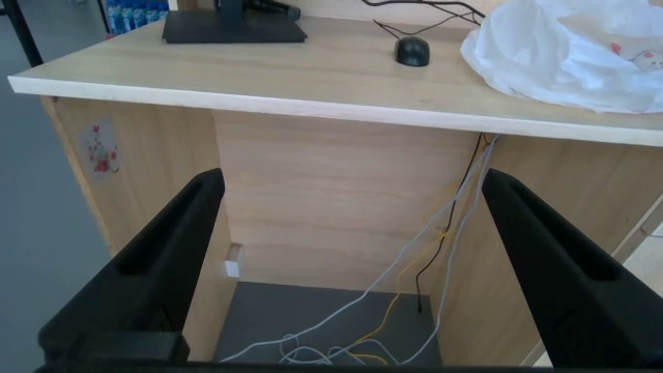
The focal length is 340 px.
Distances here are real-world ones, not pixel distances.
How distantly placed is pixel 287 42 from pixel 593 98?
0.417m

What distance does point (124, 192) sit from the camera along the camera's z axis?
52.0cm

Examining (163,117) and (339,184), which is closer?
(163,117)

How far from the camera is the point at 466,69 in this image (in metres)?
0.486

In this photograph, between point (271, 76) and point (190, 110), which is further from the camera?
point (190, 110)

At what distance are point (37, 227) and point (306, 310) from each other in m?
1.097

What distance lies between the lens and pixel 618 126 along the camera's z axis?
372mm

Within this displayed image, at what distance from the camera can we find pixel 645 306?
0.074 m

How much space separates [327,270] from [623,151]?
876 mm

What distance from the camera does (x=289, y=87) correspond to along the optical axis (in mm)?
389

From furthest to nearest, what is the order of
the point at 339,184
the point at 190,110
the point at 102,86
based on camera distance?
the point at 339,184 → the point at 190,110 → the point at 102,86

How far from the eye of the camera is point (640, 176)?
45.2 cm

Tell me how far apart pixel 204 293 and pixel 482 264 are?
723 mm

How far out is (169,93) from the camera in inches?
14.27

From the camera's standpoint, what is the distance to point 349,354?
3.451 feet

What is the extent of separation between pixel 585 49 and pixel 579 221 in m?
0.338

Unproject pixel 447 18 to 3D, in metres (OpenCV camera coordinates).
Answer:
(0.257, -0.378, 0.722)

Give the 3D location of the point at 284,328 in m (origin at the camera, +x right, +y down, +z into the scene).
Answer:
(-0.139, 0.435, 1.097)

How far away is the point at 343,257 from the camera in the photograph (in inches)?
44.22

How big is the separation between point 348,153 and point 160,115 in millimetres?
452

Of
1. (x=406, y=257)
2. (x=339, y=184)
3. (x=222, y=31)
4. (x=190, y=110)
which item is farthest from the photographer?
(x=406, y=257)

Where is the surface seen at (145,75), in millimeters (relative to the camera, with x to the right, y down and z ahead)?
(-211, -138, 392)

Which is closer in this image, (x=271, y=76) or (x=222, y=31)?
(x=271, y=76)
